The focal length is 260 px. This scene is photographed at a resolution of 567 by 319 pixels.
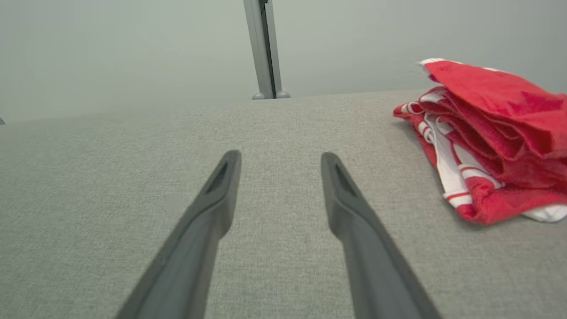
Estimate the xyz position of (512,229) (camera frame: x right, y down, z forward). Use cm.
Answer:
(17.6, 5.4, 19.8)

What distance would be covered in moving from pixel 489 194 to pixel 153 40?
0.751m

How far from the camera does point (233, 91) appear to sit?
0.721 metres

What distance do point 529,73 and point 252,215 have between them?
0.791 metres

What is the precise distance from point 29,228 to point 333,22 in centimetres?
63.3

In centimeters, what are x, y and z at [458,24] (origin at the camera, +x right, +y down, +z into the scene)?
(39.7, -30.8, 56.5)

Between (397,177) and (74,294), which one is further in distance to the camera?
(397,177)

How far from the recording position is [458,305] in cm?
16.4

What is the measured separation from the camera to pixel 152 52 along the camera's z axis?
0.669m

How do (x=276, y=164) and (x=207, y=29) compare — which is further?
(x=207, y=29)

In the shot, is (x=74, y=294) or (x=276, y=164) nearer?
(x=74, y=294)

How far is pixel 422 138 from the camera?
27.8 centimetres

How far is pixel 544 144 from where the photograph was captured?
0.166 metres

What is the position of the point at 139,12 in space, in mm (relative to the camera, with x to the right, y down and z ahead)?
(-355, -361, 610)

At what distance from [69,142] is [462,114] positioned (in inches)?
19.36

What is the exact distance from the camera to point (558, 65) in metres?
0.595

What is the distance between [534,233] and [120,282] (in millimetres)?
314

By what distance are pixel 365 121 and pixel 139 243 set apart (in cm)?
28.0

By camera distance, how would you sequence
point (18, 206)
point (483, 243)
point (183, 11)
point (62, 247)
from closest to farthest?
point (483, 243), point (62, 247), point (18, 206), point (183, 11)

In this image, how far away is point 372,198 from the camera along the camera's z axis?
0.232 meters

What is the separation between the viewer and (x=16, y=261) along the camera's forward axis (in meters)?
0.220

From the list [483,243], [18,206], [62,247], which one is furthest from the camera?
[18,206]

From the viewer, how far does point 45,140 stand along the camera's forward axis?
1.299 feet
